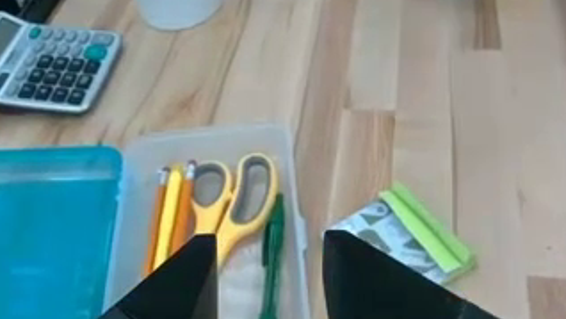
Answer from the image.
| depth diff the surface at (244, 280) - the surface at (417, 293) | 32.3 cm. |
| point-to-point distance the surface at (417, 293)–the surface at (109, 50) | 56.4 cm. |
| distance camera to the surface at (242, 73) | 56.1 cm. |
| d(the surface at (244, 280), the surface at (299, 13)) | 32.2 cm. |
| measured depth of the surface at (536, 209) | 43.0 cm. |
